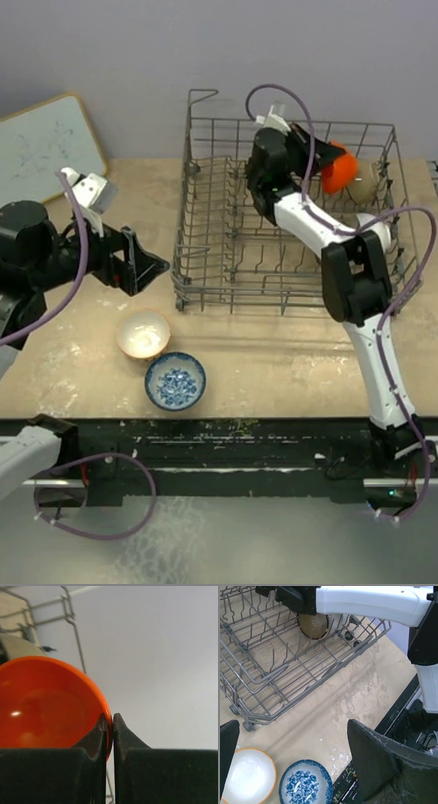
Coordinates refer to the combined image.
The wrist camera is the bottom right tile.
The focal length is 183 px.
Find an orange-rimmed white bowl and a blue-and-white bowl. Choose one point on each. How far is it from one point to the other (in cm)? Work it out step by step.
Orange-rimmed white bowl: pixel (248, 776), depth ≈ 39.8 cm
Blue-and-white bowl: pixel (305, 785), depth ≈ 42.5 cm
Gap in the image plane ≈ 13.1 cm
Depth gap = 42.5 - 39.8 = 2.7 cm
Distance = sqrt(gap in the image plane^2 + depth gap^2) = sqrt(13.1^2 + 2.7^2) = 13.4 cm
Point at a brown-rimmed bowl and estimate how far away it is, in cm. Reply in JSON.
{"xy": [312, 626], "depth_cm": 54.5}
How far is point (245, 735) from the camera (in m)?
0.441
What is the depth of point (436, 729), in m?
0.505
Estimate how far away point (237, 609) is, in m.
0.566
